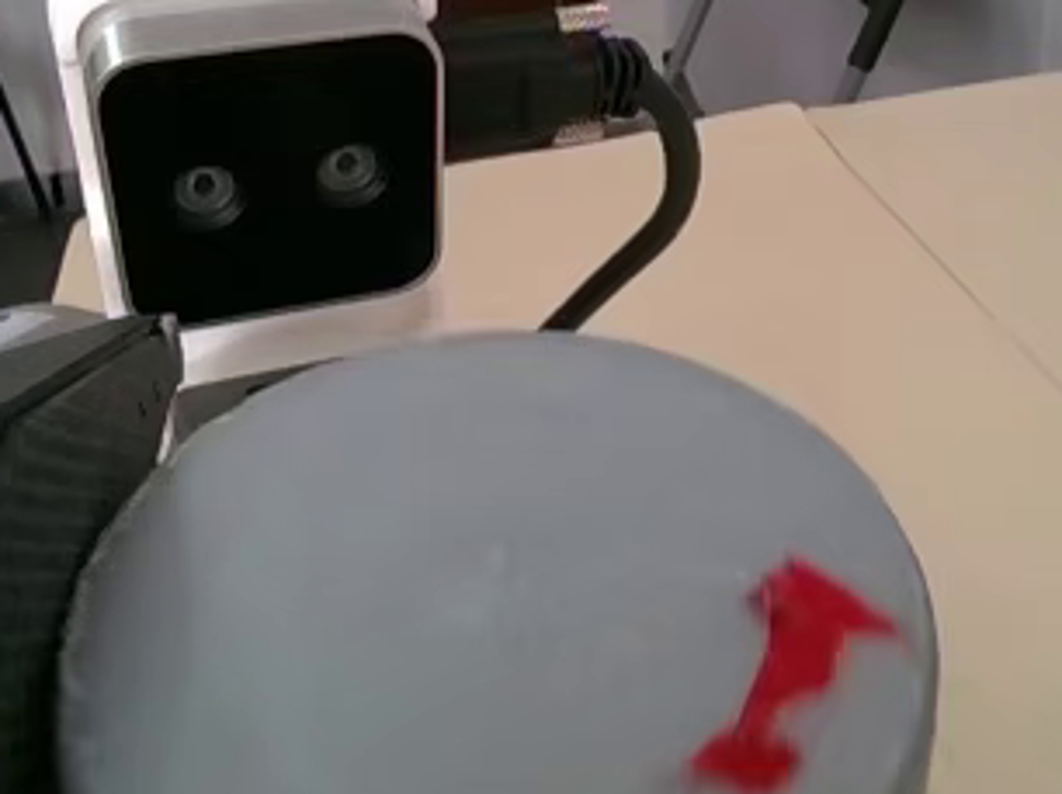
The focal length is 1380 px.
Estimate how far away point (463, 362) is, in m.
0.092
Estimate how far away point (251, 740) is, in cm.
7.0
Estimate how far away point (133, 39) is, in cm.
15.6
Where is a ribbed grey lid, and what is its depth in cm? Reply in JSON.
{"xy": [414, 643], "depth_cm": 7.3}
